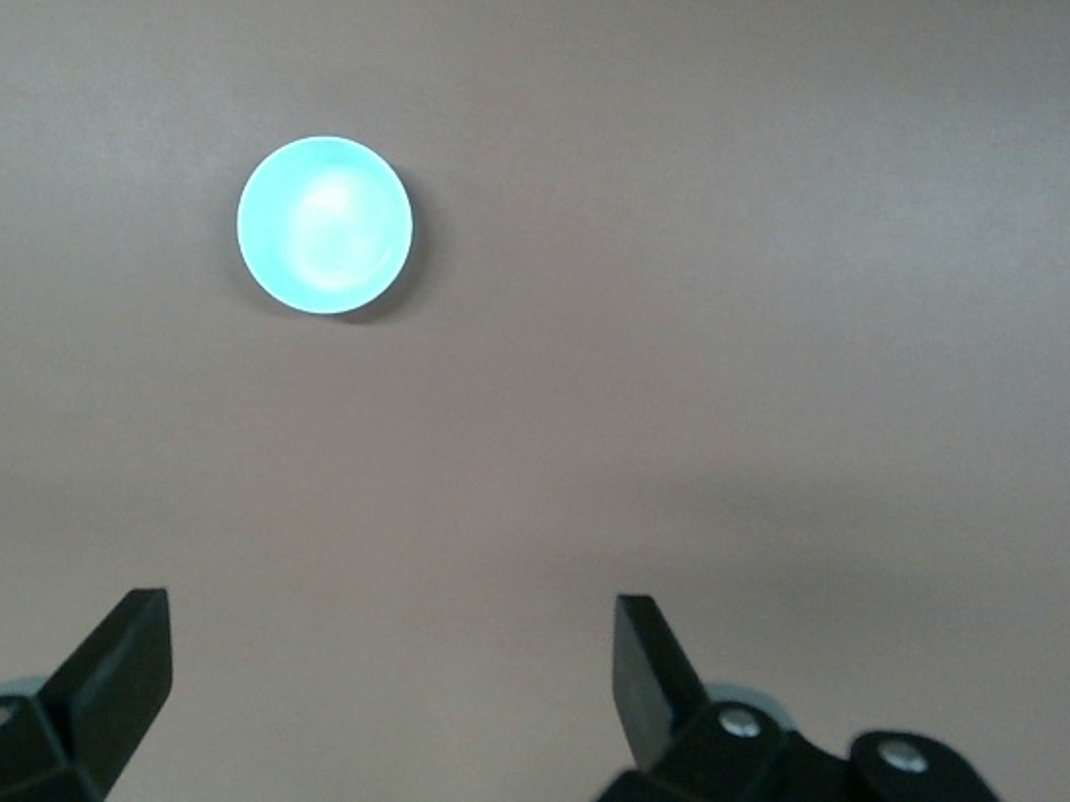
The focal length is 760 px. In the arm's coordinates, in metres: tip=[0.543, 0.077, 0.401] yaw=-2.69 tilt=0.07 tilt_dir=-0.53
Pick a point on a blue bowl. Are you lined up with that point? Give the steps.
Blue bowl: pixel (325, 225)
Going straight down, the gripper lands at: (450, 383)
Gap right in the image ≈ -0.090 m
Gap up in the image ≈ 0.118 m
Image right, in the arm's axes = (cos(yaw), sin(yaw)) = (cos(-2.69), sin(-2.69)) = (-0.900, -0.436)
Image up, in the arm's axes = (-sin(yaw), cos(yaw)) = (0.436, -0.900)
Move = gap right × image right + gap up × image up = -0.090 × (-0.900, -0.436) + 0.118 × (0.436, -0.900) = (0.132, -0.067) m
Target = tip + move = (0.543, 0.077) + (0.132, -0.067) = (0.675, 0.010) m
Length of the move = √(0.132² + (-0.067)²) = 0.148 m
Lined up (within 0.02 m)? 0.148 ≥ 0.02, so no
